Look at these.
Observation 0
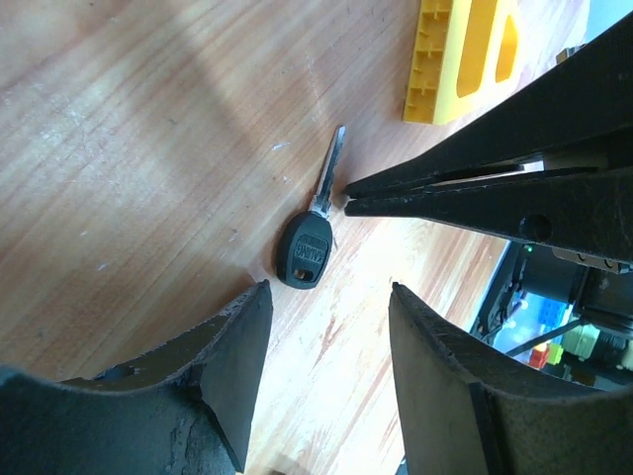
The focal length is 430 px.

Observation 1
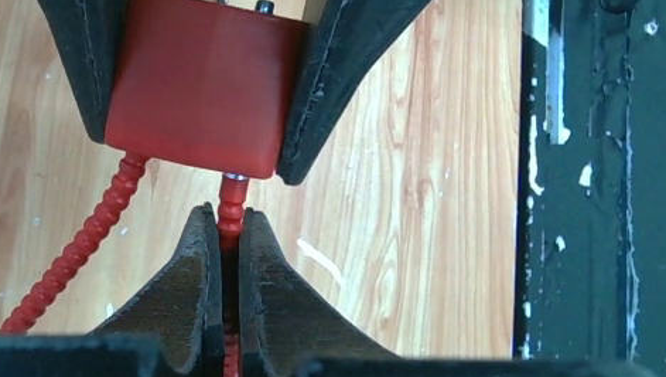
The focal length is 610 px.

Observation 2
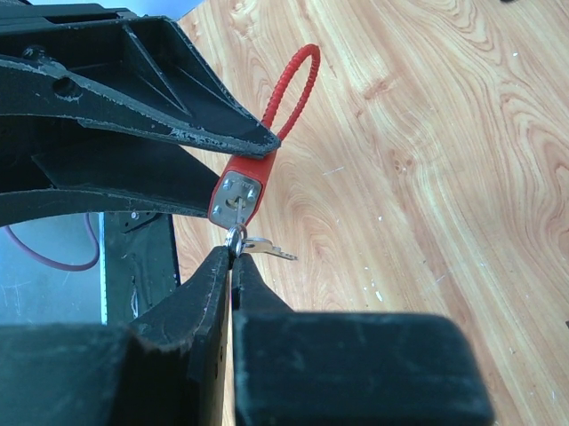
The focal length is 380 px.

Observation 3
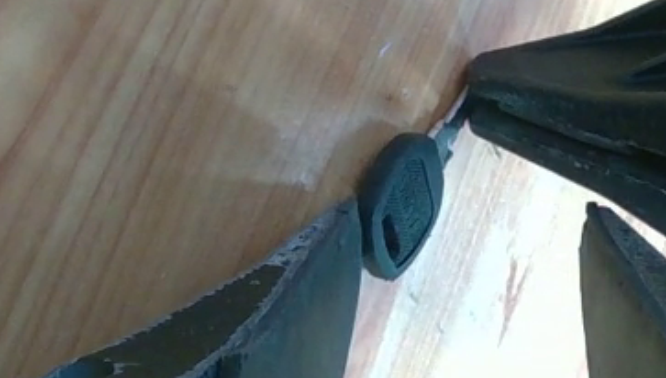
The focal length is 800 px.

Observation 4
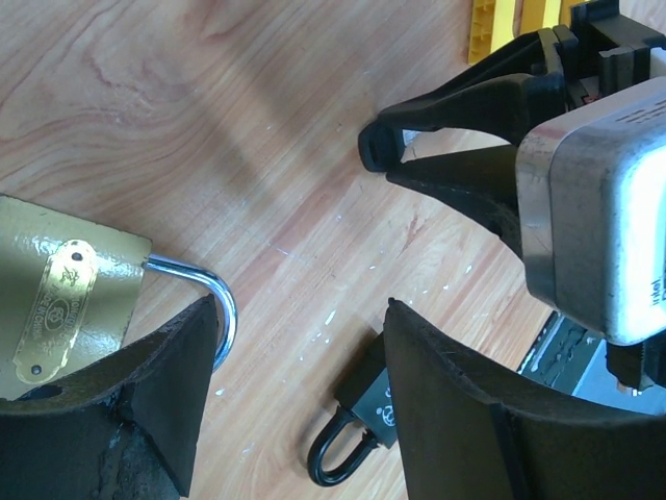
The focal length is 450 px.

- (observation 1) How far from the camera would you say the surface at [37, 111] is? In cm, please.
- The surface at [37, 111] sits about 27.1 cm away.
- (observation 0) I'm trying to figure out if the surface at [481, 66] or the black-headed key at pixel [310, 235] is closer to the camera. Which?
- Should be the black-headed key at pixel [310, 235].
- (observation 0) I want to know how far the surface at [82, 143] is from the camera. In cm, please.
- It's about 9.4 cm away.
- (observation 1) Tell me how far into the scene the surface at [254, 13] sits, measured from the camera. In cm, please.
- Looks like 10.4 cm.
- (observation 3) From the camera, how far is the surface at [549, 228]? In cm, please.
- 23.4 cm from the camera.
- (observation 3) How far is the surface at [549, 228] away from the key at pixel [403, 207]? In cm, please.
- Somewhere around 8.8 cm.
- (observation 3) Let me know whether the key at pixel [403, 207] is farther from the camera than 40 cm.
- No.
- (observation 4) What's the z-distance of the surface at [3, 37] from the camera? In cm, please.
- I'd say 13.3 cm.
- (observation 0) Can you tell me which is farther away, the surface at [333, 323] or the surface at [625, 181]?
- The surface at [333, 323] is further.
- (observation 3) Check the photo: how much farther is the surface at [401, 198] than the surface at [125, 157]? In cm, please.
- The surface at [401, 198] sits 4.5 cm further back.
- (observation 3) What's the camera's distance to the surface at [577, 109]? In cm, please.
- Roughly 14.9 cm from the viewpoint.
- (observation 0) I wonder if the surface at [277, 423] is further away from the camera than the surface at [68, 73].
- Yes.
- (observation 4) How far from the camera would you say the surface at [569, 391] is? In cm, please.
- About 48.3 cm from the camera.
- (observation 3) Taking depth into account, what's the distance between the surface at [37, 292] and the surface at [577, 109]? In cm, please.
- 9.7 cm
